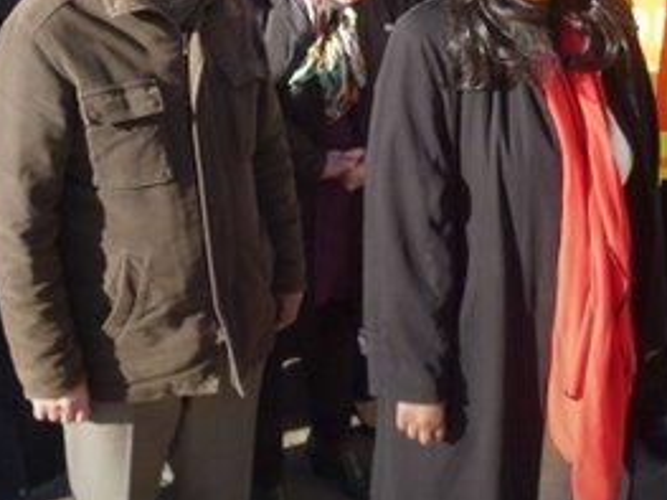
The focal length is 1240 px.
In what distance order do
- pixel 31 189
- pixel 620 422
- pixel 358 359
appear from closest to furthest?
pixel 31 189 < pixel 620 422 < pixel 358 359

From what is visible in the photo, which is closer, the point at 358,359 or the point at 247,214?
the point at 247,214

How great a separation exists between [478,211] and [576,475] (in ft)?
2.24

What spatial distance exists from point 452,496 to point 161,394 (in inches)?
28.1

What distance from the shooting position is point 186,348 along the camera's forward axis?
262 centimetres

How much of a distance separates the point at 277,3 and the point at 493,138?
39.2 inches

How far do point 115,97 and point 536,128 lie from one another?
865mm

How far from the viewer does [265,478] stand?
377cm

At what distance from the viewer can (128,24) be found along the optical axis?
2437 mm

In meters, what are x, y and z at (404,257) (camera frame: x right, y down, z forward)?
(0.15, 0.02, 2.61)

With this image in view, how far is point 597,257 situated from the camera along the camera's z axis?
2.61 m

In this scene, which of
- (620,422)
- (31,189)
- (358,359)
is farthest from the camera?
(358,359)

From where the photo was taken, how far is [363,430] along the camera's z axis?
4.24m

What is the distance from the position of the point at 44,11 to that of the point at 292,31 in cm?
103

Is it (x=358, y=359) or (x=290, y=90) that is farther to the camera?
(x=358, y=359)

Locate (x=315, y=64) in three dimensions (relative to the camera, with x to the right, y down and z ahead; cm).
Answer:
(-5, -50, 332)

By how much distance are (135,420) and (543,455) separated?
3.11 feet

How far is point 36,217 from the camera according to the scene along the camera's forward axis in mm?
2415

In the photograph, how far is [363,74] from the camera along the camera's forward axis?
3.41 m

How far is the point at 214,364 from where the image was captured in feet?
8.86

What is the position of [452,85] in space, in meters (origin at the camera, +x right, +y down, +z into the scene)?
(0.25, -0.34, 2.56)

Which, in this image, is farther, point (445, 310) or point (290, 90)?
point (290, 90)

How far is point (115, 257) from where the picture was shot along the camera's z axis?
2.52 metres
